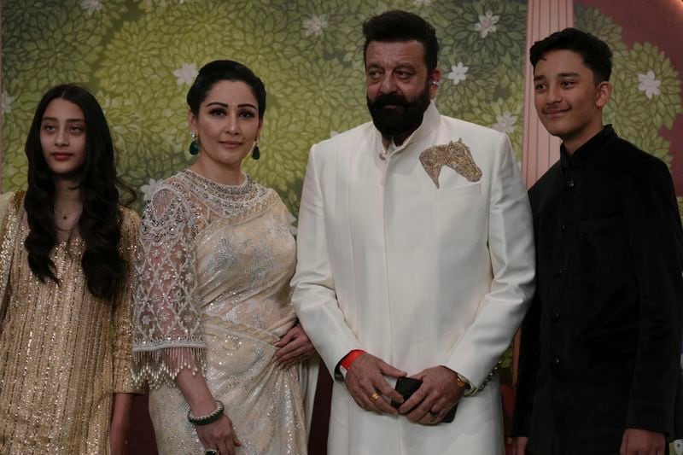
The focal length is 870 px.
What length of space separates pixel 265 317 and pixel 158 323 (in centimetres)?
34

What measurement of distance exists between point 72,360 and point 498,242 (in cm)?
137

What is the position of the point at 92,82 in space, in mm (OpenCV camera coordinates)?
(-1133, -661, 3947)

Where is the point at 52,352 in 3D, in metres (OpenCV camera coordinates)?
(-0.90, 0.39, 2.71)

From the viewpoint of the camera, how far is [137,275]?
8.56 ft

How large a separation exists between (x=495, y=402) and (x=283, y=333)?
2.25ft

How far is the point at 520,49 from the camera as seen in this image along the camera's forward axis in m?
3.87

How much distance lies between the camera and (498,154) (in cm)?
257

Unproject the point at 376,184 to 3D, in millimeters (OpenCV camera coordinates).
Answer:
(107, -129, 2625)

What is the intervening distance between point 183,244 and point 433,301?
0.75 meters

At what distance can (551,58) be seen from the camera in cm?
270

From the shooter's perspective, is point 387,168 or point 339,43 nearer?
point 387,168

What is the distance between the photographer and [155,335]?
2.54m

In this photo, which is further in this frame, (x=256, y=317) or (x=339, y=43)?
(x=339, y=43)

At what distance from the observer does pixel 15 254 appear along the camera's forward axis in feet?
9.07

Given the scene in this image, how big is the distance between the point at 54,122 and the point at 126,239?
448 millimetres

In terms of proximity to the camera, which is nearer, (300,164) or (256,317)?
(256,317)

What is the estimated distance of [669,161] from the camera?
12.8ft

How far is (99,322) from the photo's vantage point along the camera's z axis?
110 inches

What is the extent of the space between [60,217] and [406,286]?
118 centimetres

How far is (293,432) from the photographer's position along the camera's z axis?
2695mm
